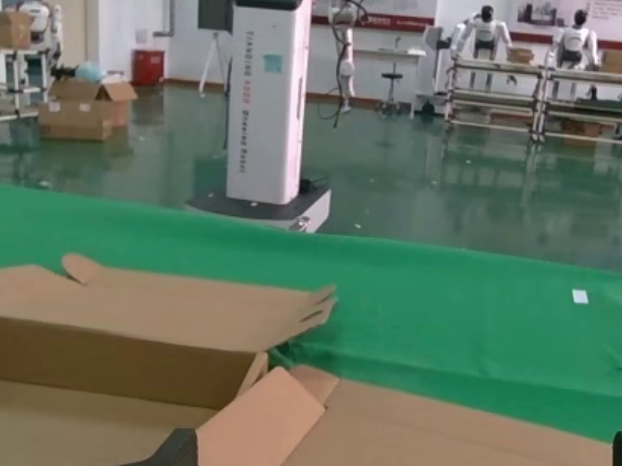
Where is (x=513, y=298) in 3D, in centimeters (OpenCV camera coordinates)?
(23.2, 7.5, 66.5)

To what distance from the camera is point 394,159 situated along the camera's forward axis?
4725 millimetres

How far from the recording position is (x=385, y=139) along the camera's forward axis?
5.34 meters

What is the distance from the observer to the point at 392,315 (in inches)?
24.36

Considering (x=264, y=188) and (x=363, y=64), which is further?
(x=363, y=64)

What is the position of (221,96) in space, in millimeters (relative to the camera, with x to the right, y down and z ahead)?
(-1038, -1610, 6986)

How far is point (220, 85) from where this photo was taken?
7.10m

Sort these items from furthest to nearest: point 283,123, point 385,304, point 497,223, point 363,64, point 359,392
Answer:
point 363,64 → point 497,223 → point 283,123 → point 385,304 → point 359,392

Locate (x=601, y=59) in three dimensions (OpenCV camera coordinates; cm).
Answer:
(287.3, -171.2, 554.7)

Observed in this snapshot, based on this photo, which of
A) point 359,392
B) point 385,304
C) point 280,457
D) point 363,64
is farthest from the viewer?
point 363,64

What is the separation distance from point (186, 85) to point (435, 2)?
10.264 ft

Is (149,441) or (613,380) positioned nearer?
(149,441)

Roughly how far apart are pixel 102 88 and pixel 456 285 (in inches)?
193.76

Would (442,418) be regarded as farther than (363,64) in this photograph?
No

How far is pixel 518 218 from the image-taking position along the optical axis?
3525 mm

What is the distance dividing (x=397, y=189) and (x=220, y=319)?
346.7 centimetres

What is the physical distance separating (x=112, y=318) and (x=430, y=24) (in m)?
6.40

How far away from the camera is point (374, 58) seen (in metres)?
6.56

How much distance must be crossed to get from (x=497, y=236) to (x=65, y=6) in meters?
5.19

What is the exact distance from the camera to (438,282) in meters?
0.70

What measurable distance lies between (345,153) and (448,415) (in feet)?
14.44

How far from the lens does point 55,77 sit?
5.21 m

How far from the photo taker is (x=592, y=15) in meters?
5.86
